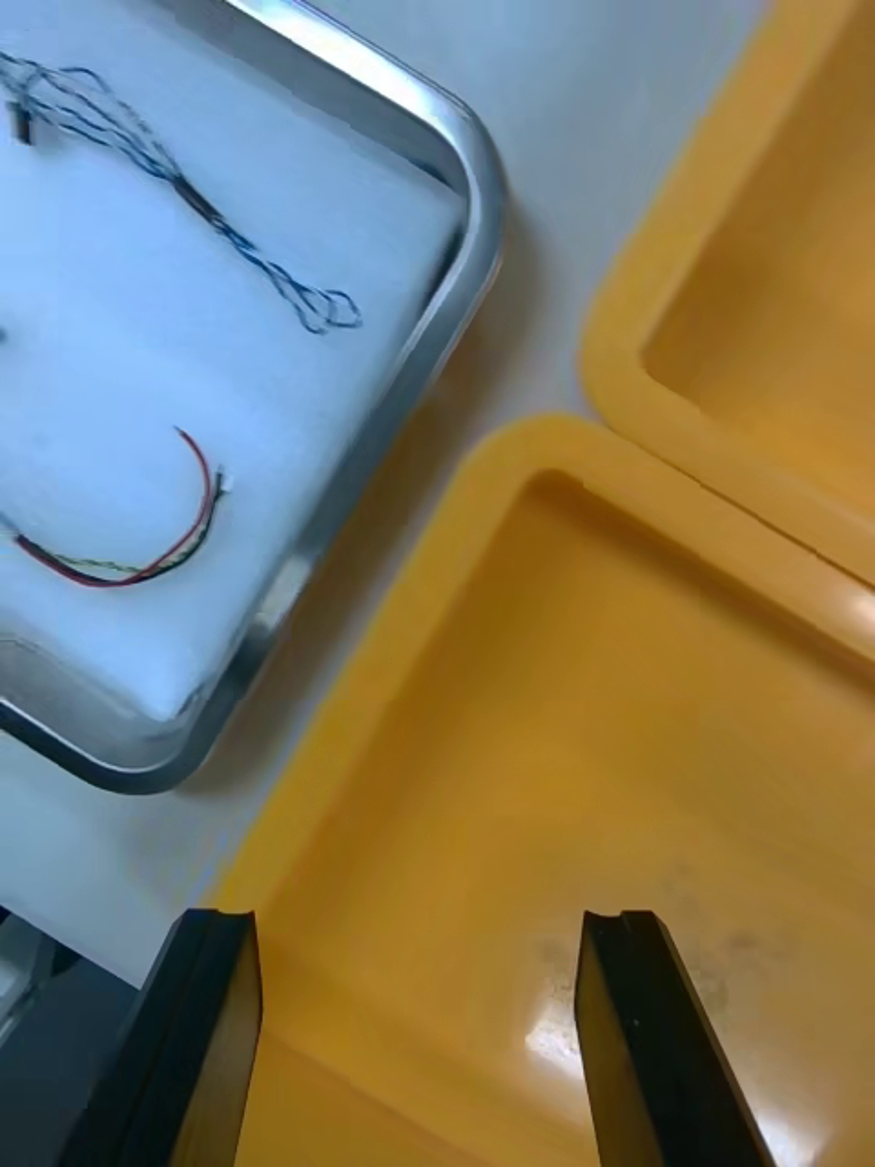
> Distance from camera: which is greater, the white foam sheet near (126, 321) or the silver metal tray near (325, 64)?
white foam sheet
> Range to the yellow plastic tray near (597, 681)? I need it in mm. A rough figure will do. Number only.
261
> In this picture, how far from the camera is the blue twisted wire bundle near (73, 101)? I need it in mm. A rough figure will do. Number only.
241
